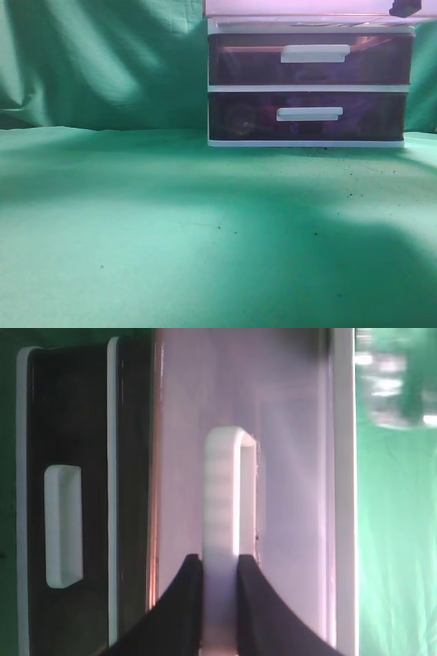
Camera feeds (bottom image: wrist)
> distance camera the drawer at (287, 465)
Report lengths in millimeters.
252 millimeters
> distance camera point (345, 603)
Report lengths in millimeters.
243 millimeters
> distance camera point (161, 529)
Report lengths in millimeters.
266 millimeters
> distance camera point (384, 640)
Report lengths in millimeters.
429 millimeters
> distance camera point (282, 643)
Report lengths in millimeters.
68 millimeters
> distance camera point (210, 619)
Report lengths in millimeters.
101 millimeters
